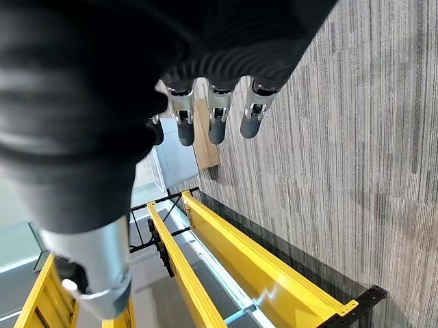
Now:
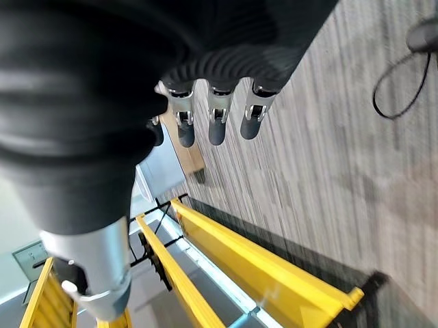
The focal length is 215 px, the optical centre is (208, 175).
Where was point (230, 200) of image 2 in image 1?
[240, 199]
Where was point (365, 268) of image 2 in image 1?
[365, 282]
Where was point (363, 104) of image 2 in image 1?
[387, 122]
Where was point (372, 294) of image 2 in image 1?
[368, 307]
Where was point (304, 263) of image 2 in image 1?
[305, 269]
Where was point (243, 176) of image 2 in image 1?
[257, 178]
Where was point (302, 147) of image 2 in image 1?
[319, 157]
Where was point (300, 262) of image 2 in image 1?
[301, 267]
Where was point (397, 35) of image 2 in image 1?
[428, 62]
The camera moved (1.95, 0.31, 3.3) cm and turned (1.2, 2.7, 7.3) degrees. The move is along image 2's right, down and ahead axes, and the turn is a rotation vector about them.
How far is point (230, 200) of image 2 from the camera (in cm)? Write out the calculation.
Match in image 1: (240, 199)
Lens distortion: small
With the camera's turn undone = (240, 199) rotated by (-1.2, -2.7, -7.3) degrees = (233, 200)
Shift in x = 233 − 230 = 3 px, too small to triangulate
Depth by eye ≈ 130.0 cm
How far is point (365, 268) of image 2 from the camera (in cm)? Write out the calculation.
Match in image 1: (365, 282)
Lens distortion: small
With the camera's turn undone = (365, 282) rotated by (-1.2, -2.7, -7.3) degrees = (363, 264)
Shift in y = 264 − 268 = -4 px, too small to triangulate
Depth by eye ≈ 71.0 cm
